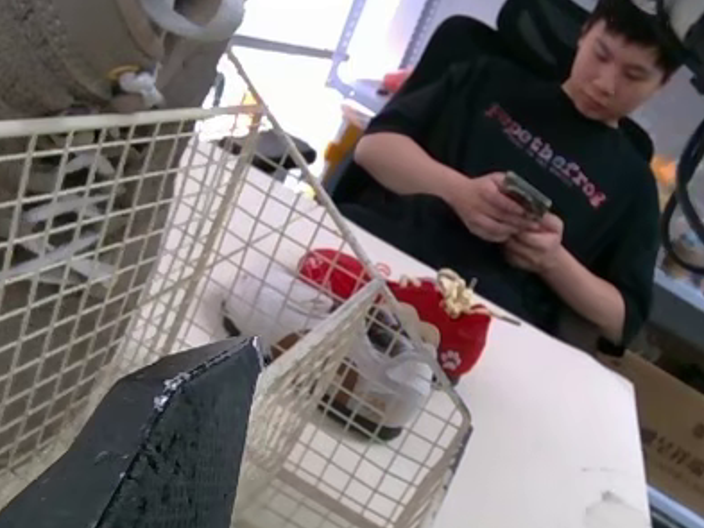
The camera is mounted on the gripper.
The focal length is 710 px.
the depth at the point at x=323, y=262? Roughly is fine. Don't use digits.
Fifty-eight centimetres
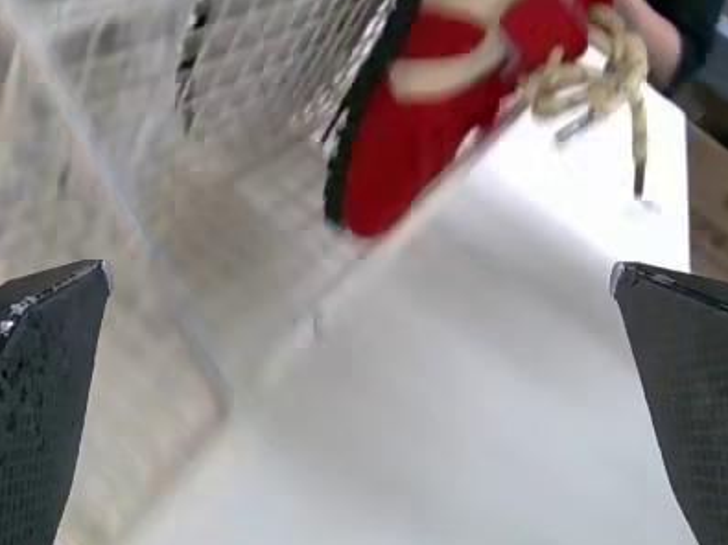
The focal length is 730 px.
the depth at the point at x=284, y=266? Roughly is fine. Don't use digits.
Thirty-two centimetres
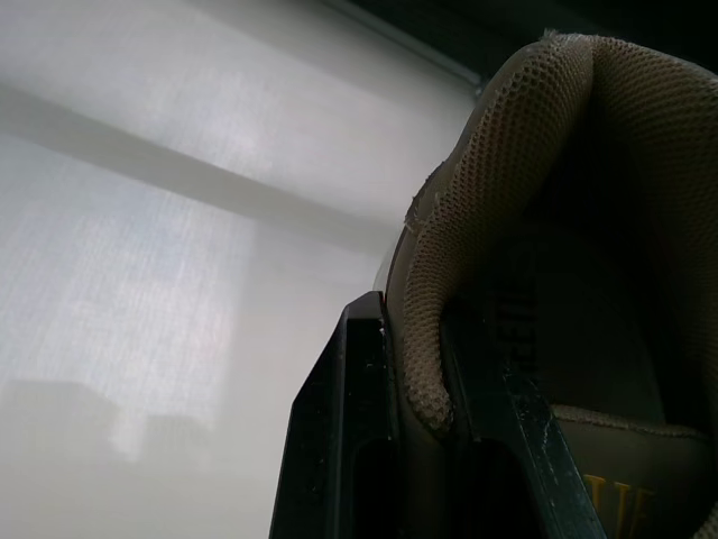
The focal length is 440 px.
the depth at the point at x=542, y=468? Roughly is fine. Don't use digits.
Six centimetres
